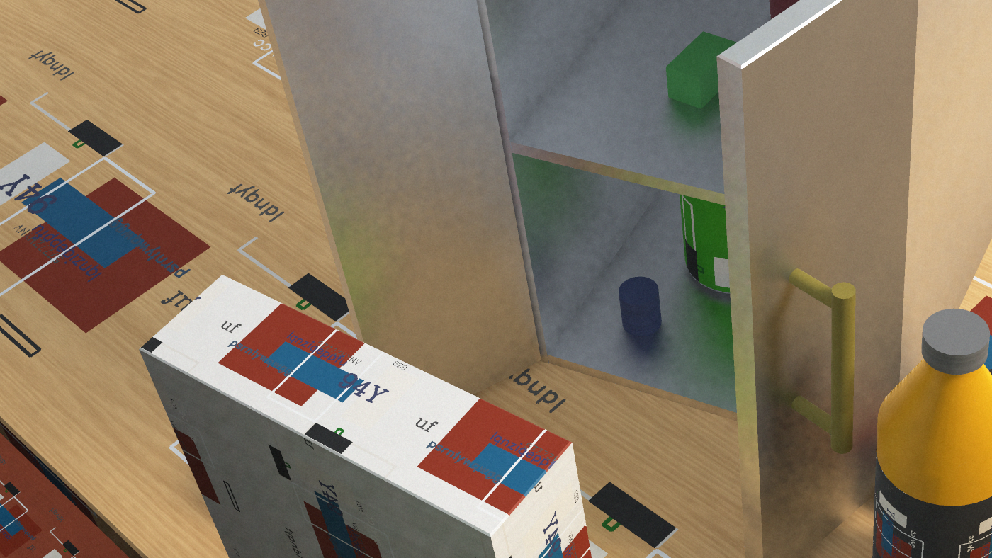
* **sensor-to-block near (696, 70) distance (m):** 0.910
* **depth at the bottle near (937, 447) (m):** 0.754
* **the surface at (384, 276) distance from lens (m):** 0.939
